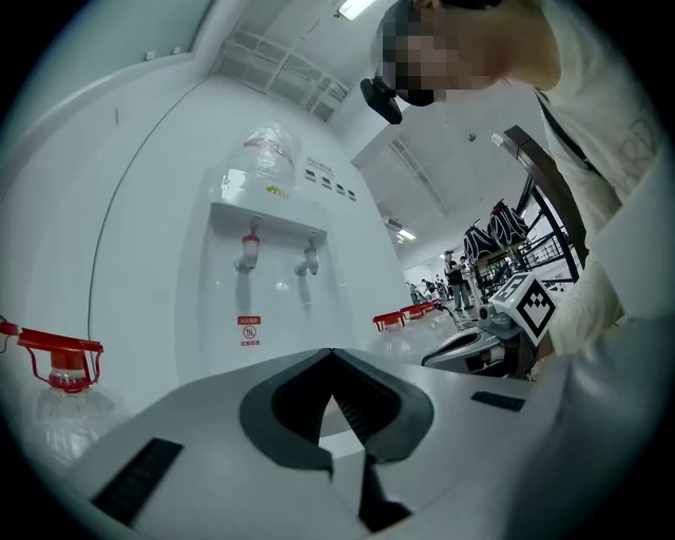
(1) is the dispenser near (274, 284) behind the spot at (390, 240) depth-wise
Write 1 for yes and 0 for no.
Solution: 0
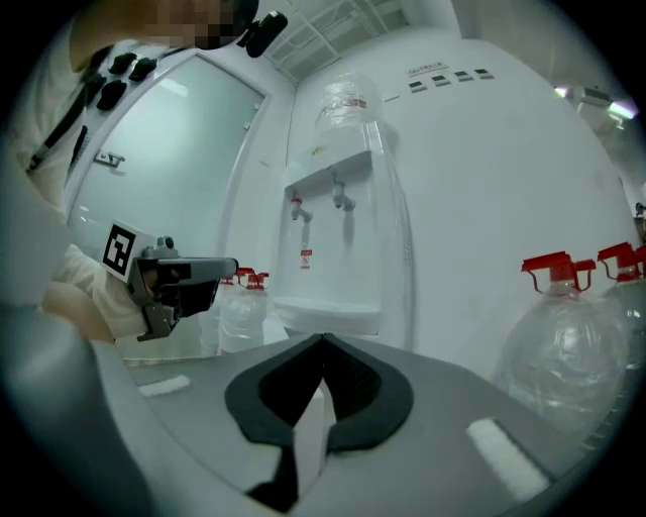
(2) is the spot at (314, 316) behind the spot at (351, 184) depth-wise
Write 1 for yes and 0 for no.
Solution: 0
